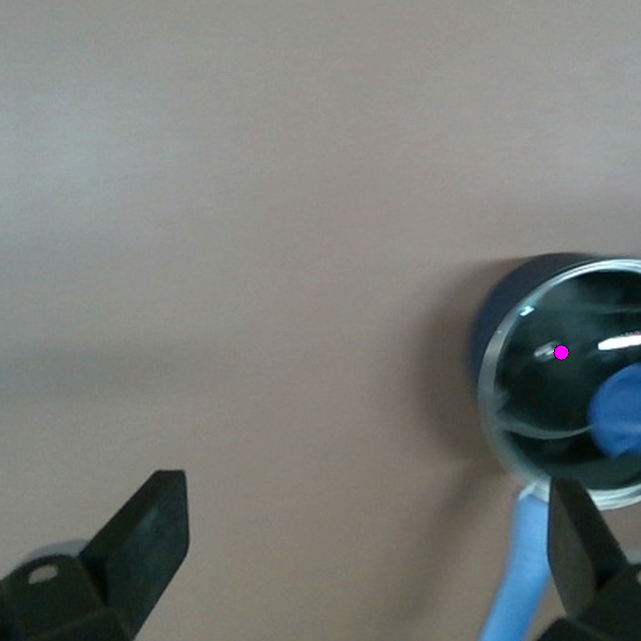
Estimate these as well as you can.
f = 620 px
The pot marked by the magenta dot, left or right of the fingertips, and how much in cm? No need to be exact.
right by 12 cm
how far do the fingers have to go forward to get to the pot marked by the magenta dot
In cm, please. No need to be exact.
roughly 27 cm
